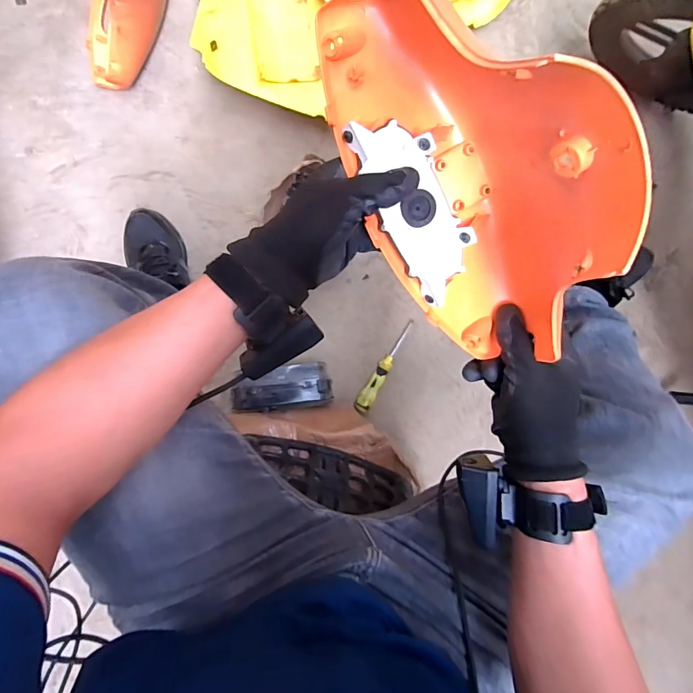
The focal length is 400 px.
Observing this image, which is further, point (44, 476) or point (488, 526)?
point (488, 526)

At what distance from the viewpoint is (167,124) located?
27.14 inches

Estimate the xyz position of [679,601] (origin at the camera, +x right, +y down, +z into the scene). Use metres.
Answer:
(0.783, 0.586, 1.051)

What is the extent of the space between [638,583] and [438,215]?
1165mm

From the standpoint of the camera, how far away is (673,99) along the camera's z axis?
70.3cm

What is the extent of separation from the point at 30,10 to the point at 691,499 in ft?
3.86

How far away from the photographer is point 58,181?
2.220ft

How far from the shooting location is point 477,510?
1.193ft

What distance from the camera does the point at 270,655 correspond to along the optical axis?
0.910ft

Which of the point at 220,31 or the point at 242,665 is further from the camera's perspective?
the point at 220,31

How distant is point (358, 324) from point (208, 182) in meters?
0.40

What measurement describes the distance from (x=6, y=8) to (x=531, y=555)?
3.484 feet

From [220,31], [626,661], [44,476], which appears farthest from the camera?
[220,31]

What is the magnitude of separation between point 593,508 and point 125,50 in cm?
86.4

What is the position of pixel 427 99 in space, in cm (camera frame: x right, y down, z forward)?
(6.2, -19.1, 29.0)

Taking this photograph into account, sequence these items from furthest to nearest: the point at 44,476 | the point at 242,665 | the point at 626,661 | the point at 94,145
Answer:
1. the point at 94,145
2. the point at 626,661
3. the point at 242,665
4. the point at 44,476

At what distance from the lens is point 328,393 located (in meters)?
0.78

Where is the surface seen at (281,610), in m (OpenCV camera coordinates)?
(-0.053, 0.206, 0.344)

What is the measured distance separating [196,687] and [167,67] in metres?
0.86

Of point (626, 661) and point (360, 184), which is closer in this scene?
point (360, 184)

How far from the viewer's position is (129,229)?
674mm

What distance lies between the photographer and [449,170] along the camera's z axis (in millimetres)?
312

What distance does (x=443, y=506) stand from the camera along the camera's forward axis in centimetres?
49.7
